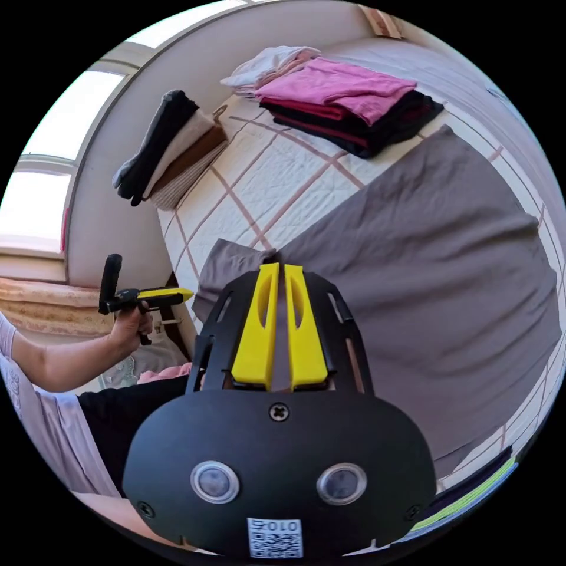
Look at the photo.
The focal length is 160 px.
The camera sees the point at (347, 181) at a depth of 9.0in.
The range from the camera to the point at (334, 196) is 9.4in.
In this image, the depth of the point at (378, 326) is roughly 8.0in.
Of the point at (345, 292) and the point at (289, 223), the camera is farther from the point at (289, 223).
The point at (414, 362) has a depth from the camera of 6.9in.
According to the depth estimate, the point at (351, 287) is 8.7in from the camera.
